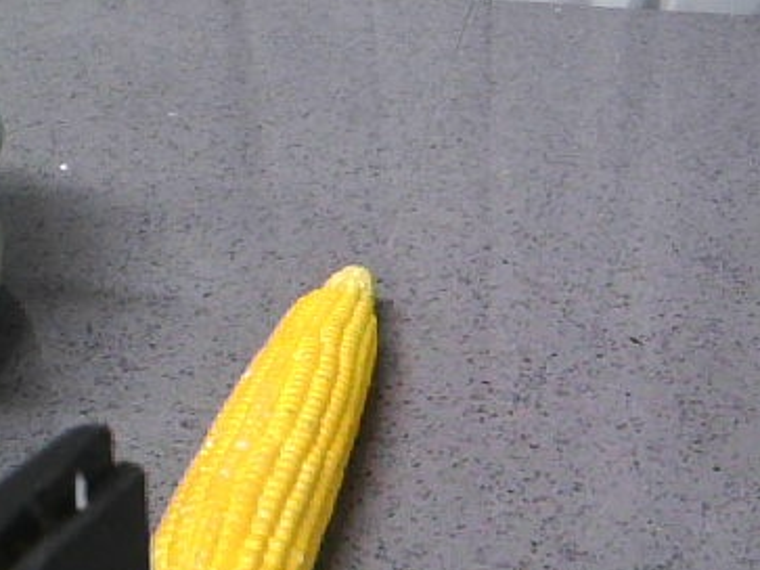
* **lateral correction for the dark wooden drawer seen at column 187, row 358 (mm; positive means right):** Not in this picture.
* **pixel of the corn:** column 277, row 464
